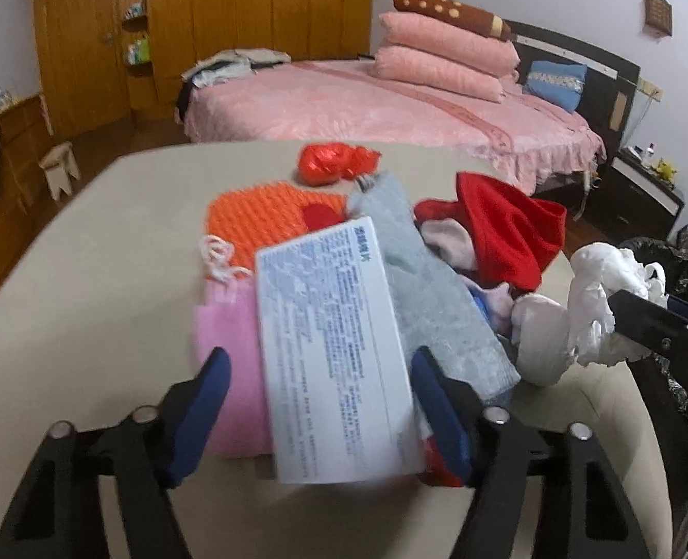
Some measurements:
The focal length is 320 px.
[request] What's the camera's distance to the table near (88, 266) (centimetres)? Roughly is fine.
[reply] 21 cm
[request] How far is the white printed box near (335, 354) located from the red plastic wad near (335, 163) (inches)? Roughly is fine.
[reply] 9 in
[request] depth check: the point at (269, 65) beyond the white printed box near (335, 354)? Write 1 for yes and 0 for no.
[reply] 1
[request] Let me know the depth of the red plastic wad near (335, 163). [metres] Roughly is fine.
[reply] 0.30 m
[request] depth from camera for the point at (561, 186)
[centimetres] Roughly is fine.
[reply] 114 cm
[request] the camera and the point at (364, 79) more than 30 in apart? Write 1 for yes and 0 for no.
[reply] 1
